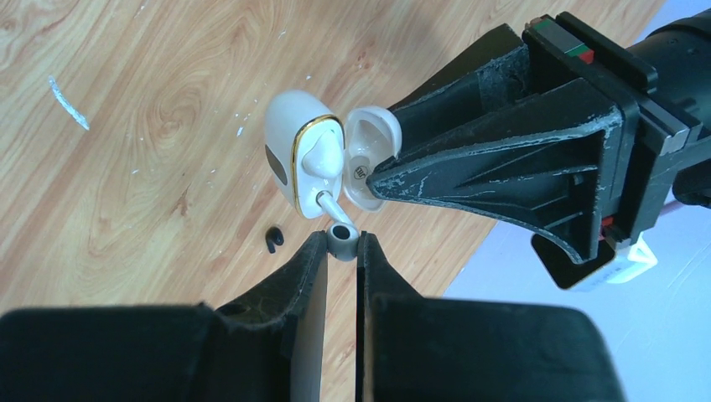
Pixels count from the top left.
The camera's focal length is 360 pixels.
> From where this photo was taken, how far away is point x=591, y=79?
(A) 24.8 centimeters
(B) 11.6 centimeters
B
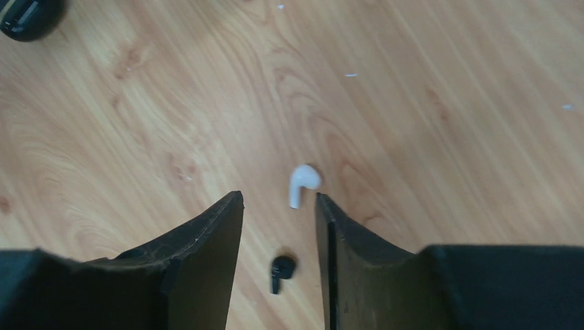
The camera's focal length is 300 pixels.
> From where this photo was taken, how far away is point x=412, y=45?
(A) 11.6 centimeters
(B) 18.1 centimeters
B
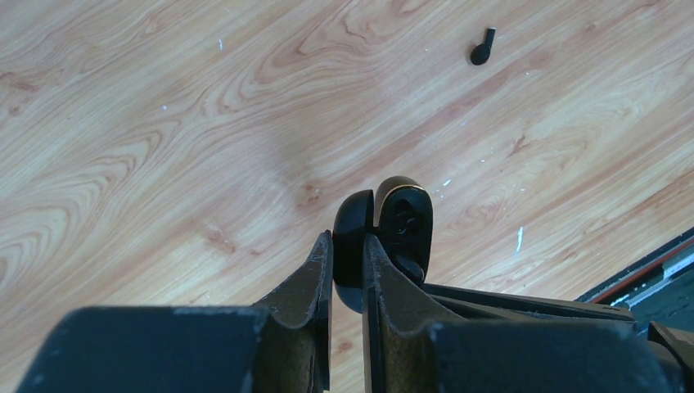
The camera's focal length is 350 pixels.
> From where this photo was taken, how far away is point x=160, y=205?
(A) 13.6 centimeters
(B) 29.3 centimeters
B
